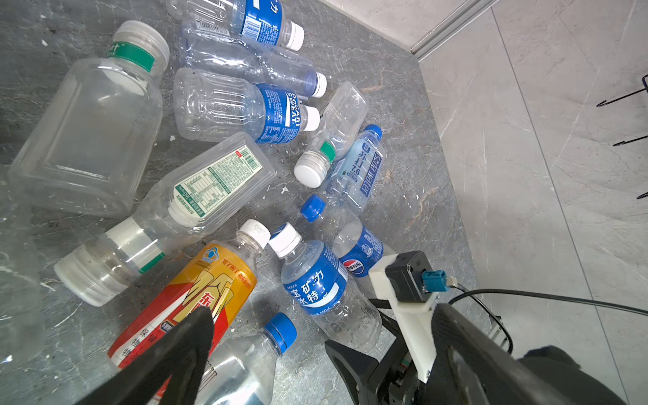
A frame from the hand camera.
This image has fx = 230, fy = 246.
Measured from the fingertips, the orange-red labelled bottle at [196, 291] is 5 in away.
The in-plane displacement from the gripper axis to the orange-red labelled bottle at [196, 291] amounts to 4 in to the left and 2 in down.
